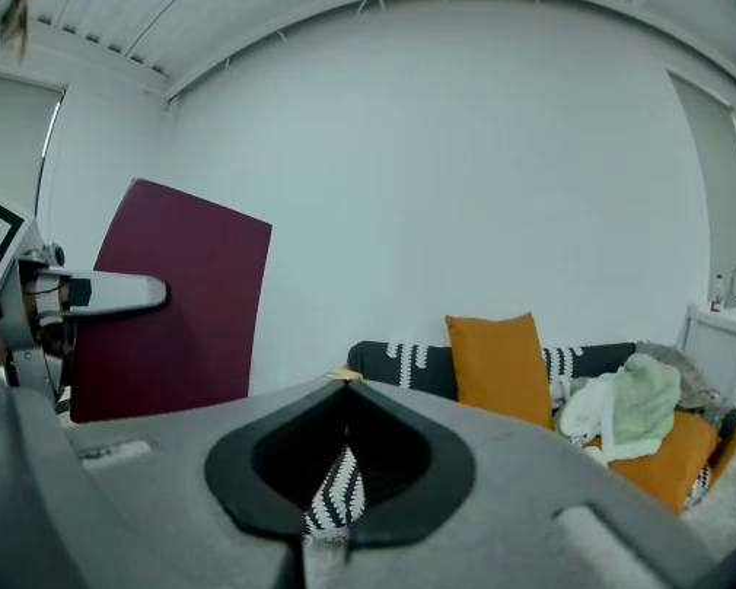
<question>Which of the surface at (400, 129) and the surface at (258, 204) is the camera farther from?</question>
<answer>When the surface at (400, 129) and the surface at (258, 204) are compared by camera distance, the farther is the surface at (258, 204).</answer>
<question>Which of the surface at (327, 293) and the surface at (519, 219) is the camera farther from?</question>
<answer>When the surface at (327, 293) and the surface at (519, 219) are compared by camera distance, the farther is the surface at (327, 293).</answer>
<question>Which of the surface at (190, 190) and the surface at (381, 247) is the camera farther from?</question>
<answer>When the surface at (190, 190) and the surface at (381, 247) are compared by camera distance, the farther is the surface at (190, 190).</answer>
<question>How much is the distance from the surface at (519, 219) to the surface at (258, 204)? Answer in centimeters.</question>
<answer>The surface at (519, 219) and the surface at (258, 204) are 132 cm apart.</answer>
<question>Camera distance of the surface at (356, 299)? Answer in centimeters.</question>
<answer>Along the camera's viewing axis, the surface at (356, 299) is 104 cm out.</answer>
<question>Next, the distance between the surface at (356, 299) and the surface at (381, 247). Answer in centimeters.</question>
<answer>The actual distance between the surface at (356, 299) and the surface at (381, 247) is close to 27 cm.</answer>
